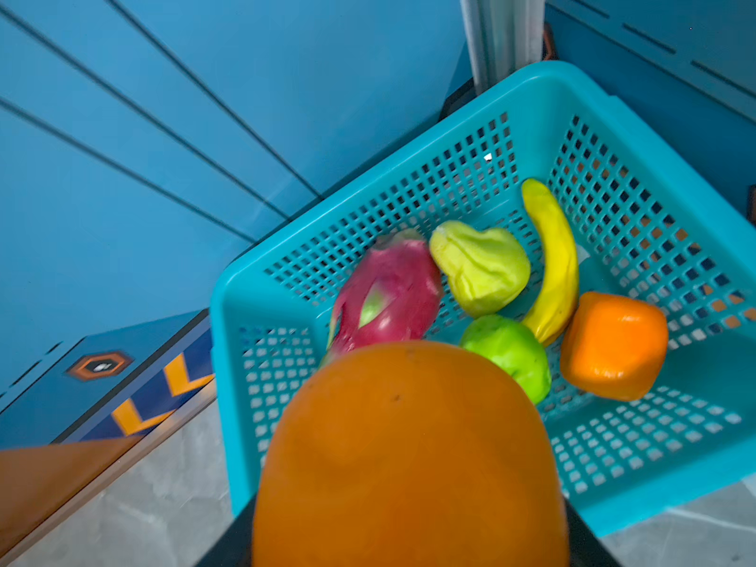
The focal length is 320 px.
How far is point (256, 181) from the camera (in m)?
0.257
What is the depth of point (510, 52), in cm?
25.4
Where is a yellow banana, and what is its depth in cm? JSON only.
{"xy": [550, 313], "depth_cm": 25.5}
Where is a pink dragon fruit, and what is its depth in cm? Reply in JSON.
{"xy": [387, 304], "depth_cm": 25.1}
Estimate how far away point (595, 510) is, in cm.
15.8
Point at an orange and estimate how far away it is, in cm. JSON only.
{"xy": [616, 337], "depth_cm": 20.8}
